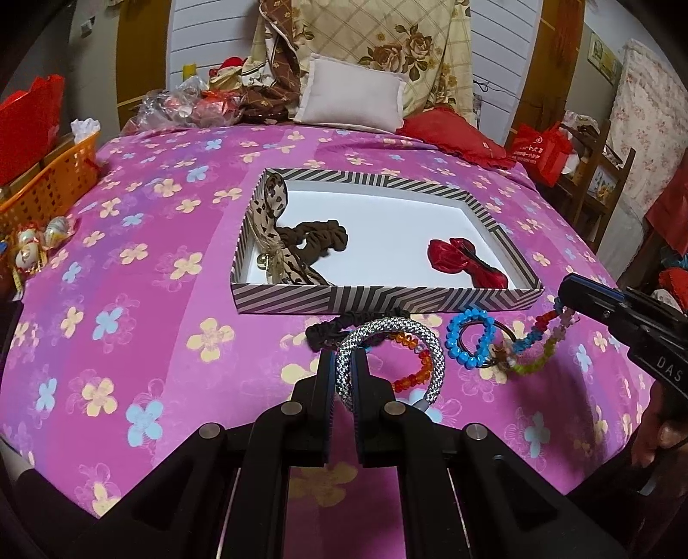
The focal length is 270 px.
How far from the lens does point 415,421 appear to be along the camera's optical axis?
71 mm

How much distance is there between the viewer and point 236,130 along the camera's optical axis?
0.594 meters

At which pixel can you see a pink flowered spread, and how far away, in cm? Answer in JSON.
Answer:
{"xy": [151, 267], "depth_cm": 23.1}

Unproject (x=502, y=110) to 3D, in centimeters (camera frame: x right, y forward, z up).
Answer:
(82.2, 95.9, 92.8)

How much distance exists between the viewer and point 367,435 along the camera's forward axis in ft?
0.232

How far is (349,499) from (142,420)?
155 millimetres

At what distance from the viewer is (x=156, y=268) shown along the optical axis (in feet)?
0.760

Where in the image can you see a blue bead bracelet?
(469, 340)

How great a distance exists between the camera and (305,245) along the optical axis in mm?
257

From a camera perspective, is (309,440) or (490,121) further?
(490,121)

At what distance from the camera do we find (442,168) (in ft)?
1.857

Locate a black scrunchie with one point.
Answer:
(340, 329)

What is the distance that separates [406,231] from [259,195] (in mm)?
192

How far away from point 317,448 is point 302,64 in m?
1.178

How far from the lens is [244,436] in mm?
69

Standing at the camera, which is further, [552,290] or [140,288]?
[552,290]

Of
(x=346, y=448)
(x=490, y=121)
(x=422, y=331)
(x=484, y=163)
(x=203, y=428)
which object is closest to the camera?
(x=203, y=428)

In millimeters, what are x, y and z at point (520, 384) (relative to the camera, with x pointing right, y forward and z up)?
(167, 198, -90)

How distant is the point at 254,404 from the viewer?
0.164 meters

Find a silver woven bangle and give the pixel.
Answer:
(434, 348)

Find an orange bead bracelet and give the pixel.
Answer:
(415, 370)

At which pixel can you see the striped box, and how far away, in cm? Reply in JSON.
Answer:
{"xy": [387, 299], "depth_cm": 21.5}

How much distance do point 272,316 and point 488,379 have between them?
7.75 inches
